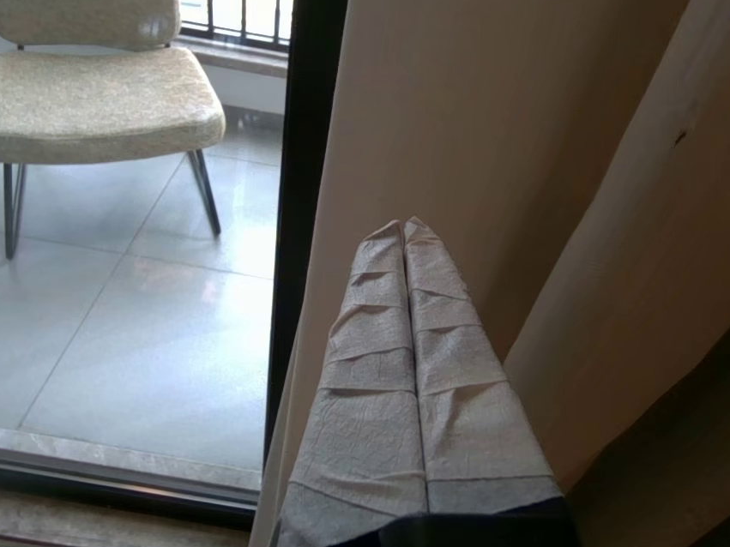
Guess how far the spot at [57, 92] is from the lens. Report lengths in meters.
1.455 m
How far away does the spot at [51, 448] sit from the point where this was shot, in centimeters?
117.0 cm
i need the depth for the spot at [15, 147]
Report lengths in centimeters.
128.8 cm
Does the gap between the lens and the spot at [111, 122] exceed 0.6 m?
yes
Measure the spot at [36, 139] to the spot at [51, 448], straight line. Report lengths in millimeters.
712 mm
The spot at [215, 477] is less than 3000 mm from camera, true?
yes
